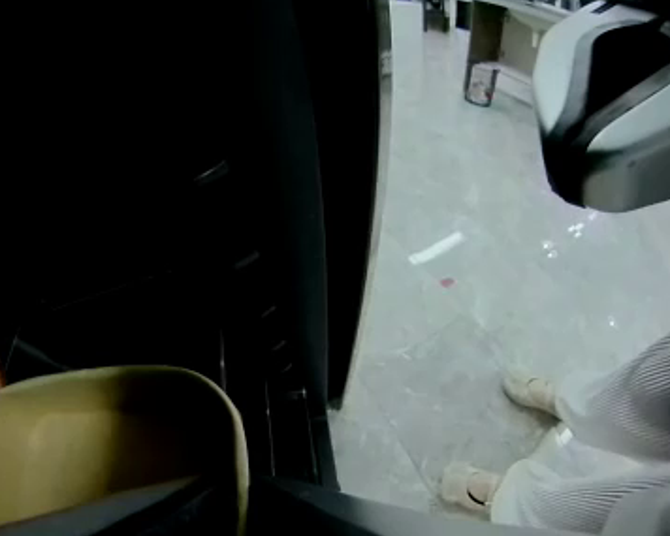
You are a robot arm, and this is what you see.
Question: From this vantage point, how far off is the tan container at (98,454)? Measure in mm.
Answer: Approximately 86 millimeters.

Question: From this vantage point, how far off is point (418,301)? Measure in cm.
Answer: Maybe 88.4 centimeters.

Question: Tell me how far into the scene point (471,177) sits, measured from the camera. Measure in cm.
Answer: Maybe 134.6 centimeters.

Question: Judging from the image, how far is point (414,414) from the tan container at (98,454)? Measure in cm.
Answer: Just about 70.4 centimeters.

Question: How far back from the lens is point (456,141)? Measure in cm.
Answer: About 155.1 centimeters from the camera.

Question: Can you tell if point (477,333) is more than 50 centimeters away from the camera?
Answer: Yes.

